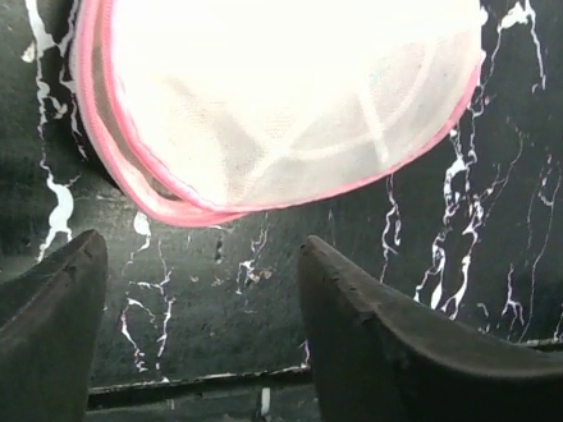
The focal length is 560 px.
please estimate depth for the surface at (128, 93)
Close to 16.8 cm.
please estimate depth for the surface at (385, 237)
Close to 29.3 cm.
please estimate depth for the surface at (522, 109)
Close to 32.1 cm.
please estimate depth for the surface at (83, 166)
Close to 20.5 cm.
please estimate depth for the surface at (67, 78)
Close to 19.4 cm.
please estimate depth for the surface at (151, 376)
Close to 24.5 cm.
